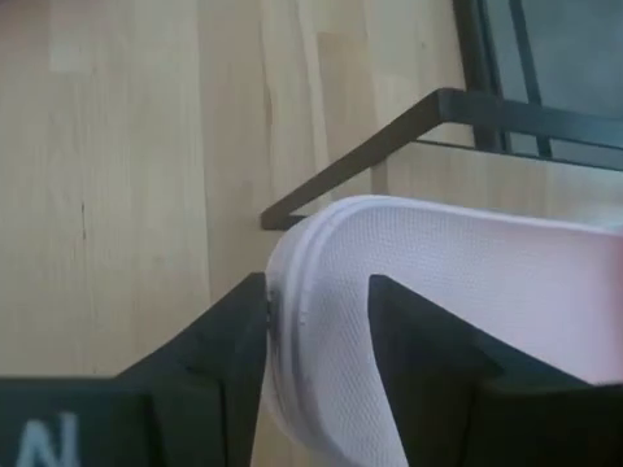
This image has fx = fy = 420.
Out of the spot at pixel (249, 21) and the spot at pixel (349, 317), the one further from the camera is the spot at pixel (249, 21).
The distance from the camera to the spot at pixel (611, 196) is 20.7 cm.
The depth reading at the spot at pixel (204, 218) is 27.1 cm.
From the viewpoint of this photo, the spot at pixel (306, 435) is 11.2 cm away.
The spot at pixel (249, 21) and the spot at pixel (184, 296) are 20.7 cm apart.
